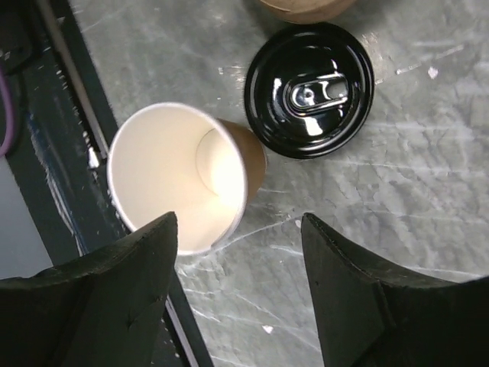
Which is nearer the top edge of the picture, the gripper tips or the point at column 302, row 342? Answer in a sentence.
The gripper tips are closer to the top edge than the point at column 302, row 342.

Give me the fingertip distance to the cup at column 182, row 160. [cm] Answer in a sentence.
The distance from the fingertips to the cup at column 182, row 160 is 10.5 cm.

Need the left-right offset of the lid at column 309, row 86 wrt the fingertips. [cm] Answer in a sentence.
The left-right offset of the lid at column 309, row 86 with respect to the end effector is 4.8 cm to the right.

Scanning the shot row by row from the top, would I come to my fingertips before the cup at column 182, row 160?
No.

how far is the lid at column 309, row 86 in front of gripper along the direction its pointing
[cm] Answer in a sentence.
Ignoring sideways offset, the lid at column 309, row 86 is ahead of the fingertips along the tool axis by 11.1 cm.

